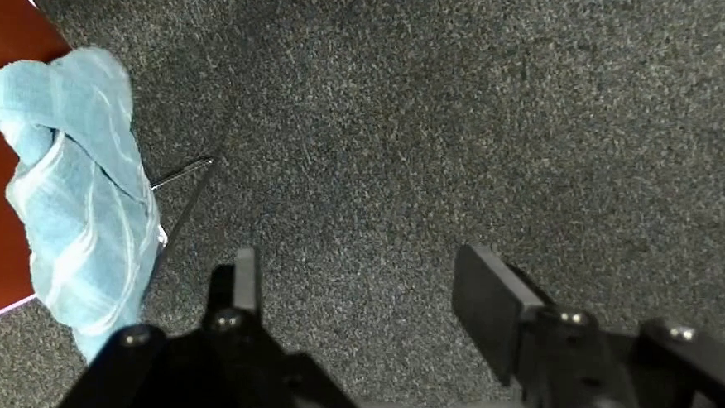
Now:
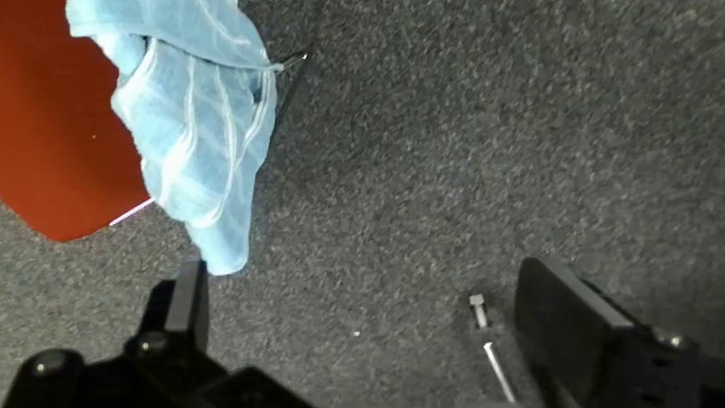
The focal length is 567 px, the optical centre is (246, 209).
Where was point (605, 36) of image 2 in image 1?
[478, 172]
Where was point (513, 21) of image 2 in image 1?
[401, 150]
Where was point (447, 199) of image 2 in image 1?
[337, 312]
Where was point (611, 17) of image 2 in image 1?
[482, 157]
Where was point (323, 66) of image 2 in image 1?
[227, 172]
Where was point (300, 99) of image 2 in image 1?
[203, 202]
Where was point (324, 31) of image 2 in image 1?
[230, 139]
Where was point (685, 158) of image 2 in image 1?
[544, 287]
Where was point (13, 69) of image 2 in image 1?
out of view
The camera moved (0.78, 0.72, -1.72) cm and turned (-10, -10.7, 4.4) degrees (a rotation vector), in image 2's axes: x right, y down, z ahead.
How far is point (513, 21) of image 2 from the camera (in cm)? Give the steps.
Match in image 1: (401, 150)
Lens distortion: small
Corrected for the turn = (401, 150) rotated by (10, 10.7, -4.4) degrees = (521, 21)
Shift in x = 521 - 513 = 8 px, too small to triangulate
Depth: about 104.1 cm
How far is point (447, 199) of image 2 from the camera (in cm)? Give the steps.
Match in image 1: (337, 312)
Lens distortion: small
Corrected for the turn = (337, 312) rotated by (10, 10.7, -4.4) degrees = (452, 203)
Shift in x = 452 - 447 = 5 px, too small to triangulate
Depth: about 125.1 cm
